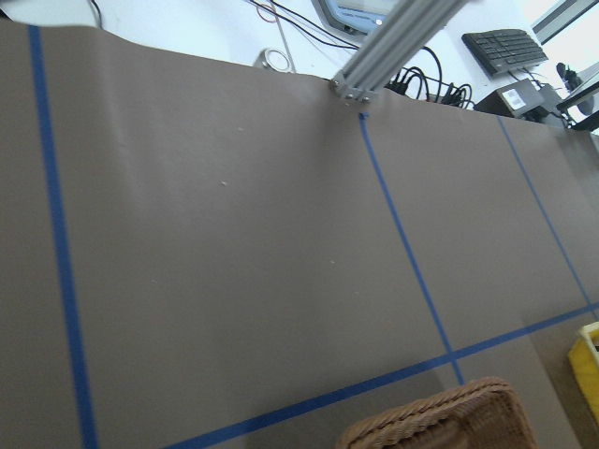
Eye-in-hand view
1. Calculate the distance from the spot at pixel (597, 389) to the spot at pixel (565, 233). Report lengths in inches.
About 12.4 inches
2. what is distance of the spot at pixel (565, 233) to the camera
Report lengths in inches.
About 32.0 inches
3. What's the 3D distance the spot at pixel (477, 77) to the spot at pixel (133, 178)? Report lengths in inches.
About 39.6 inches
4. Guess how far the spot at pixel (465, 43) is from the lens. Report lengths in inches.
About 46.1 inches
